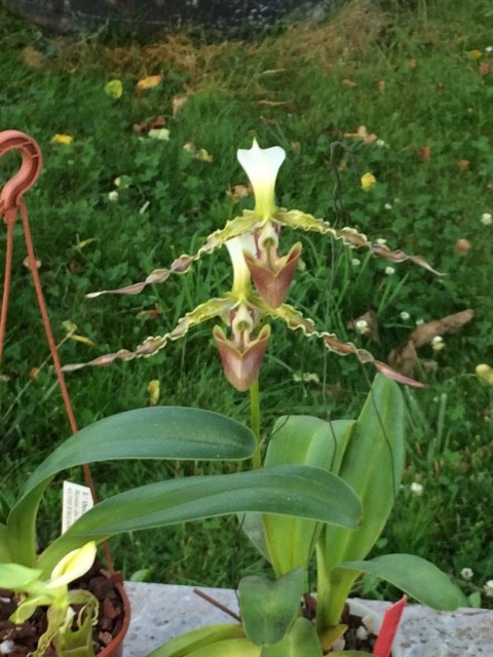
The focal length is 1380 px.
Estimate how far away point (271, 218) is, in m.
0.634
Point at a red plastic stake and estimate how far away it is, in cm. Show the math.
Pixel: (389, 628)
Edge pixels: (378, 656), (405, 595)
Size in the image = sqrt((405 - 378)**2 + (656 - 595)**2) = 67 px
Physical size ~ 3.3 cm
Distance from the camera = focal length * physical size / size in the image = 1380 * 3.3 / 67 = 68.0 cm
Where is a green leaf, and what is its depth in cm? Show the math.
Pixel: (211, 502)
Edge pixels: (44, 551), (346, 487)
Size in the image = sqrt((346 - 44)**2 + (551 - 487)**2) = 309 px
Physical size ~ 14.8 cm
Distance from the camera = focal length * physical size / size in the image = 1380 * 14.8 / 309 = 66.1 cm
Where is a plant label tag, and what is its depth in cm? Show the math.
Pixel: (74, 503)
Edge pixels: (64, 533), (80, 485)
Size in the image = sqrt((80 - 64)**2 + (533 - 485)**2) = 51 px
Physical size ~ 2.8 cm
Distance from the camera = focal length * physical size / size in the image = 1380 * 2.8 / 51 = 75.8 cm
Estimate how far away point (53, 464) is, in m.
0.680
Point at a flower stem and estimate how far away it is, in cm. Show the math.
Pixel: (255, 420)
Edge pixels: (257, 377), (257, 468)
Size in the image = 468 - 377 = 91 px
Physical size ~ 4.5 cm
Distance from the camera = focal length * physical size / size in the image = 1380 * 4.5 / 91 = 68.2 cm
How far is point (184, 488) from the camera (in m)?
0.673
